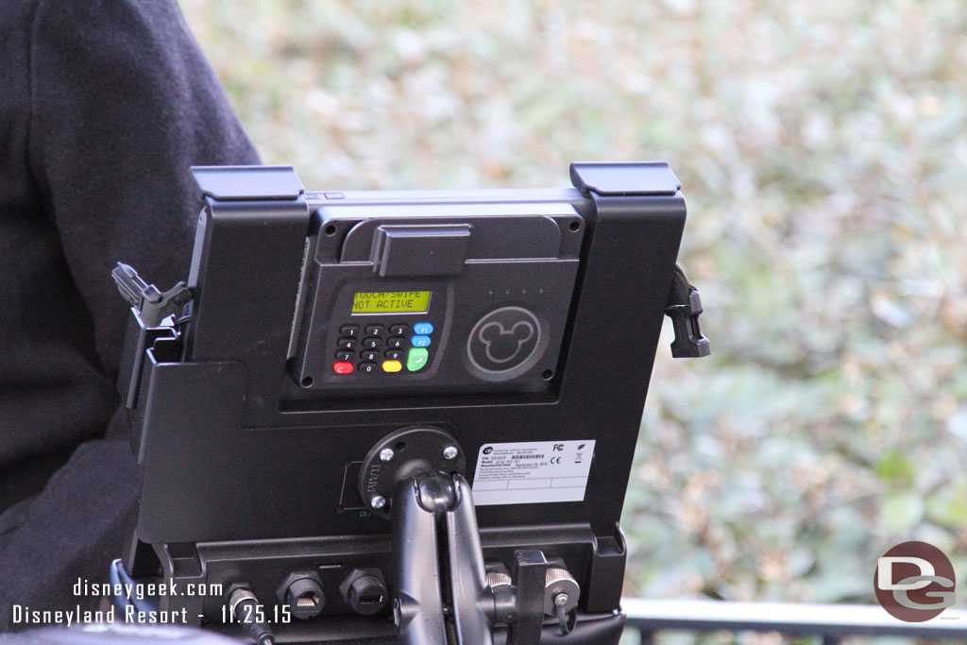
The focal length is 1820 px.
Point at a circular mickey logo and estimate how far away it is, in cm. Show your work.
Pixel: (506, 344)
Opposite edges: (470, 364), (539, 322)
Size in the image = √((539 - 470)² + (364 - 322)²) = 81 px
Physical size ≈ 4.7 cm
Depth = focal length × physical size / size in the image = 1820 × 4.7 / 81 = 105.6 cm
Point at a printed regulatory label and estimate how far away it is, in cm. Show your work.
Pixel: (532, 472)
Opposite edges: (474, 479), (590, 466)
Size in the image = √((590 - 474)² + (479 - 466)²) = 117 px
Physical size ≈ 7.2 cm
Depth = focal length × physical size / size in the image = 1820 × 7.2 / 117 = 112.0 cm
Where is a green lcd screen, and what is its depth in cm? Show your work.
Pixel: (391, 301)
Opposite edges: (353, 301), (429, 301)
Size in the image = 429 - 353 = 76 px
Physical size ≈ 4.3 cm
Depth = focal length × physical size / size in the image = 1820 × 4.3 / 76 = 103.0 cm
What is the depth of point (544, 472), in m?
1.119
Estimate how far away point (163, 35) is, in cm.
126.3
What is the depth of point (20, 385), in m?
1.272
